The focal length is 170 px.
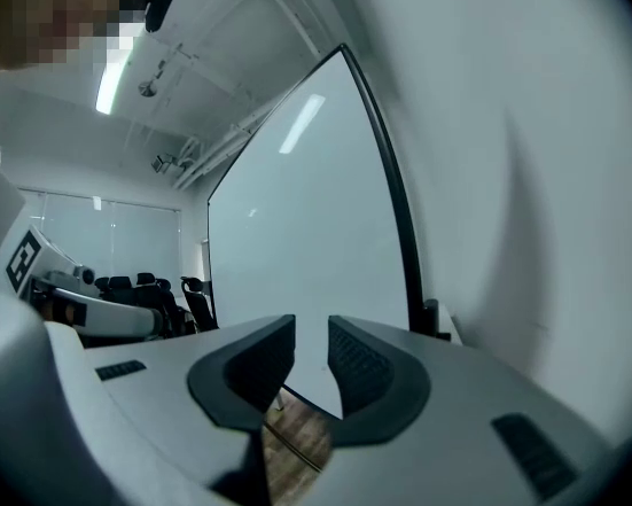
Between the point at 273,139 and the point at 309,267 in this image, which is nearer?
the point at 309,267

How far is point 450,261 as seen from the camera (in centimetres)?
106.9

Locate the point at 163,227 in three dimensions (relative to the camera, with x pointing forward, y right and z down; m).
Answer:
(2.301, -2.561, -0.365)

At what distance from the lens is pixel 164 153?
2119mm

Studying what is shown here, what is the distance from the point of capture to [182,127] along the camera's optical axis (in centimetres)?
192.9

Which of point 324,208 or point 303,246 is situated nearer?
point 324,208

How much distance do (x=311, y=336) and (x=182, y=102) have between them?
313.1 centimetres

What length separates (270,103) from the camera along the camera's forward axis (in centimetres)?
131.6

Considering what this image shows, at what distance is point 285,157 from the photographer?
1.353 ft

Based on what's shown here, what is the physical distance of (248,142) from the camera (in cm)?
55.7

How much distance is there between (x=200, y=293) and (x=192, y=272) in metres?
1.80

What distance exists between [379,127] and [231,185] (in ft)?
2.22

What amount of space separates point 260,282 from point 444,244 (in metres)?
1.22

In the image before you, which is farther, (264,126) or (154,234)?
(154,234)

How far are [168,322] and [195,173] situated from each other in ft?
7.15

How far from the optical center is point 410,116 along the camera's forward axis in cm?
108.5

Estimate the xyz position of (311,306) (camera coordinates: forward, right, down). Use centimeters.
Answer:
(39.9, -1.0, 12.6)

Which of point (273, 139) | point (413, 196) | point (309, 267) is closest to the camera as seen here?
point (309, 267)

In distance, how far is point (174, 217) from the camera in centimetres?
246.8

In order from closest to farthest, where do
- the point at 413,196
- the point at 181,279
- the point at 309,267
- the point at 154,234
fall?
1. the point at 309,267
2. the point at 413,196
3. the point at 181,279
4. the point at 154,234

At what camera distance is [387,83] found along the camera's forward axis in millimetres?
1115

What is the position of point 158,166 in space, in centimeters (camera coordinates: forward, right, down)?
(202.7, -261.4, -136.9)

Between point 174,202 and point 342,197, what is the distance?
3.43 m
